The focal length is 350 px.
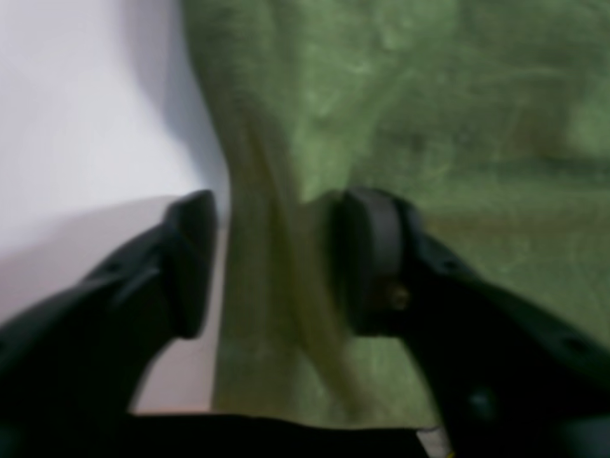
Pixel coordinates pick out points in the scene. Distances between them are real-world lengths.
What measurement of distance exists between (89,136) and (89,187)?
19 millimetres

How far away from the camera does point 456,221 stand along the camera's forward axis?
0.119 metres

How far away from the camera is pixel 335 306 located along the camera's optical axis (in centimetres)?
10.8

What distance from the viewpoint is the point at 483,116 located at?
0.404 feet

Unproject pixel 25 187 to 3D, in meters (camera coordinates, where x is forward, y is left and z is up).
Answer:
(0.123, 0.105, 0.016)

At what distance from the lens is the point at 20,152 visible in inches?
4.81

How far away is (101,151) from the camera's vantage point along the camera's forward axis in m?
0.122

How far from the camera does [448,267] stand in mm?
79

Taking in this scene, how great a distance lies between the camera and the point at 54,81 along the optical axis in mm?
120

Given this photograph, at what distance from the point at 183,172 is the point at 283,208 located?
4.1 cm

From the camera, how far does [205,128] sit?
115 mm

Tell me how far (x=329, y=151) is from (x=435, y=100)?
0.141 feet

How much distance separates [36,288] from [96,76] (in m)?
0.083

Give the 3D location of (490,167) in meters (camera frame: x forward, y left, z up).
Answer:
(0.123, -0.064, 0.021)

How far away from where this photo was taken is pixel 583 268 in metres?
0.124

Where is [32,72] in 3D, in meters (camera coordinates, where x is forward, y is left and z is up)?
(0.120, 0.099, 0.057)

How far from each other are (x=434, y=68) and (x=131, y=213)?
0.390 ft
